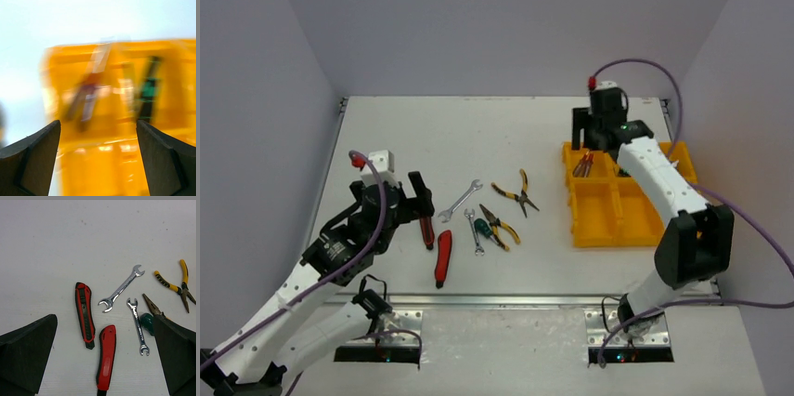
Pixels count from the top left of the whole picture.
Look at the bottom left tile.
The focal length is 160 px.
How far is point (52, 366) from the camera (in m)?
0.34
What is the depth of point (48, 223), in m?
0.42
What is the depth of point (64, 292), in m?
0.39
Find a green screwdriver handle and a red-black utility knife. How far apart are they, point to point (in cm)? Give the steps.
Green screwdriver handle: pixel (147, 323), depth ≈ 38.2 cm
Red-black utility knife: pixel (84, 314), depth ≈ 36.5 cm
Offset in the image plane ≈ 14.8 cm
Depth offset = 38.2 - 36.5 = 1.7 cm
Total distance = √(offset in the image plane² + depth offset²) = √(14.8² + 1.7²) = 14.9 cm
